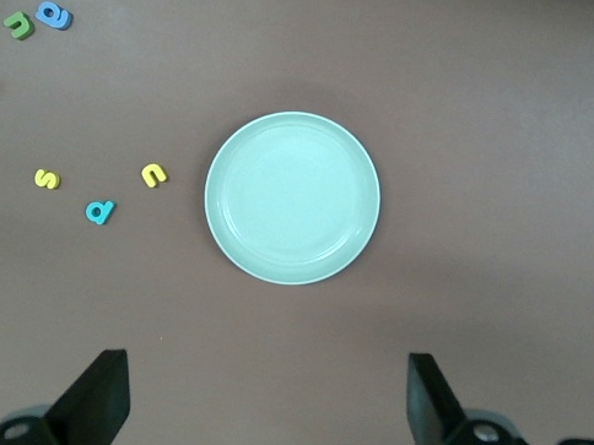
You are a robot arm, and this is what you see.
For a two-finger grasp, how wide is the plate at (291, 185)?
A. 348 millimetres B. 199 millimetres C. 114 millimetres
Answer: B. 199 millimetres
